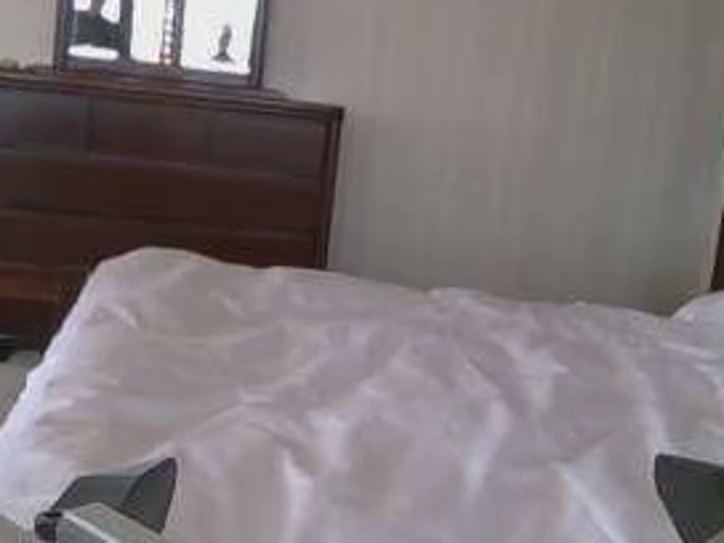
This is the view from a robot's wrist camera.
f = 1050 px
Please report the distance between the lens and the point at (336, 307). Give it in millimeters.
1531 millimeters
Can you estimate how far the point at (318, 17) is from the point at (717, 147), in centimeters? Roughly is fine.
159 centimeters
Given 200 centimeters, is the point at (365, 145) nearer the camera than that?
no
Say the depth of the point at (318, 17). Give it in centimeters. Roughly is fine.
366 centimeters
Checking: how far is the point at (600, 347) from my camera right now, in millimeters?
1515 millimeters
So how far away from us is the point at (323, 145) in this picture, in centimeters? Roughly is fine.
326 centimeters
